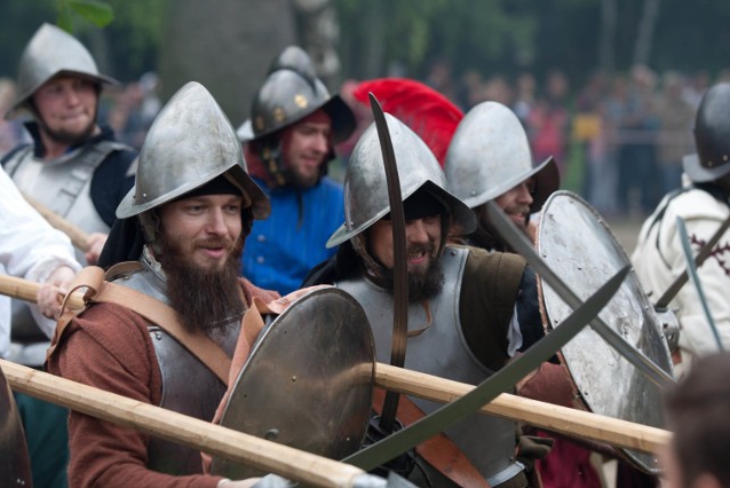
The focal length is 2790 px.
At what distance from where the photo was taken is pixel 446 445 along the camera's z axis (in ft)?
25.2

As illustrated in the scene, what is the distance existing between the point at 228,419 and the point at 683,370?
14.6 feet

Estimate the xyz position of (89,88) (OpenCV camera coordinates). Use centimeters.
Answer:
(-116, -65, 1177)

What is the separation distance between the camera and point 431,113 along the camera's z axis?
36.9 ft

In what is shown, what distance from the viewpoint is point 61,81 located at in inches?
455

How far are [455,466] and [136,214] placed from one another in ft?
4.08

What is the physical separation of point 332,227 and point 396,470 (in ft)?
13.6

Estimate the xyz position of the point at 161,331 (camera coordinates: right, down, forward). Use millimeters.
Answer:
(-493, 212, 6777)

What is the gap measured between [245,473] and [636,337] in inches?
84.7

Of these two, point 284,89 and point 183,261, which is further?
point 284,89

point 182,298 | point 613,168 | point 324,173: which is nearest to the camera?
point 182,298

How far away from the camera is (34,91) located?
37.9 feet

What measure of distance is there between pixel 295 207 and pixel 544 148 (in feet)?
66.2

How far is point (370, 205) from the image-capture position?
769 cm

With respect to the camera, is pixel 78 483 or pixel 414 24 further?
pixel 414 24

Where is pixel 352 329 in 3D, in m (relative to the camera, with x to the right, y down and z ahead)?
(-0.03, 0.21, 6.81)

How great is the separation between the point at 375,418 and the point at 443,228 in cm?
75

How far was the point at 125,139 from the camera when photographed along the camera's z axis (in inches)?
1237

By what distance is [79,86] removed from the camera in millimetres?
11688

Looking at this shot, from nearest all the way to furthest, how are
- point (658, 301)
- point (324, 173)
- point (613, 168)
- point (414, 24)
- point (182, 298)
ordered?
point (182, 298), point (658, 301), point (324, 173), point (613, 168), point (414, 24)

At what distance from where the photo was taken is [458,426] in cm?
784

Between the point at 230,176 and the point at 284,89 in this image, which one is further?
the point at 284,89

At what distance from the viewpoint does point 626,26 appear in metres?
54.7
